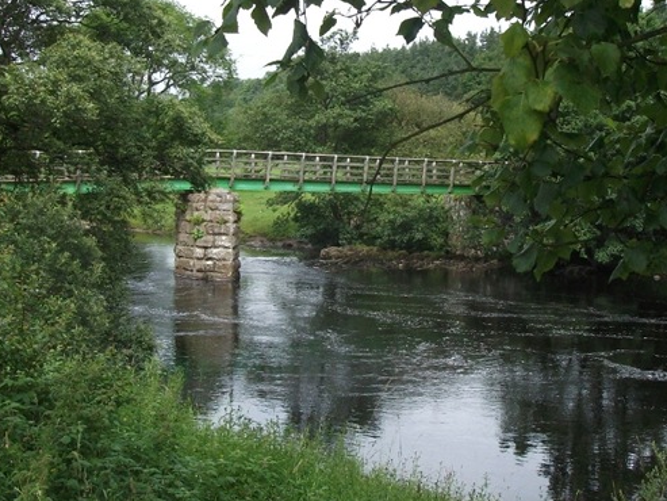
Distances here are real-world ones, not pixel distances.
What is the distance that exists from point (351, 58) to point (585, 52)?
10644 millimetres

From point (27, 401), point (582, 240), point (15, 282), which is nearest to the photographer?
point (582, 240)

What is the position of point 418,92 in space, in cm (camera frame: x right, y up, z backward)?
(392, 726, -4543)

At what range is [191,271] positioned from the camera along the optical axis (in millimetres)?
30199

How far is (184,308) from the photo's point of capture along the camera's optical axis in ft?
78.5

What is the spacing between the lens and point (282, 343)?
19713 millimetres

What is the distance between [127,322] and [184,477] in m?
10.4

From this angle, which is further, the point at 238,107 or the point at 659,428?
the point at 238,107

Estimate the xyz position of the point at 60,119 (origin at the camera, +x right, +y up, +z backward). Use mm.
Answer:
(-4366, 2086, -15621)

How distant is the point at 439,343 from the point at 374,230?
2004cm

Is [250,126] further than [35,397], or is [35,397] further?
[250,126]

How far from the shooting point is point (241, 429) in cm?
928

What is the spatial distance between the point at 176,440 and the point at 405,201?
34.7 metres

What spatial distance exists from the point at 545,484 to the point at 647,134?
8164 millimetres

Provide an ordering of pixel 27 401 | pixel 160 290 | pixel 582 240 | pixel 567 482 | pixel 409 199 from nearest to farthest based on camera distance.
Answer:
pixel 582 240 < pixel 27 401 < pixel 567 482 < pixel 160 290 < pixel 409 199

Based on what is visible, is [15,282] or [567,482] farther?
[567,482]

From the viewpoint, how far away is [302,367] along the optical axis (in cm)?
1747

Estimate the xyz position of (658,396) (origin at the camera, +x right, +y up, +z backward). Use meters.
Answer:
(5.17, -2.32, -15.80)

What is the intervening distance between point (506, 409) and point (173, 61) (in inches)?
359

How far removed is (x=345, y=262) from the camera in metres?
37.2

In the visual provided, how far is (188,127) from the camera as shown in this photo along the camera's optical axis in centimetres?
1808

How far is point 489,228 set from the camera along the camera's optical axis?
3.84m

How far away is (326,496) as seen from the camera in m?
6.40
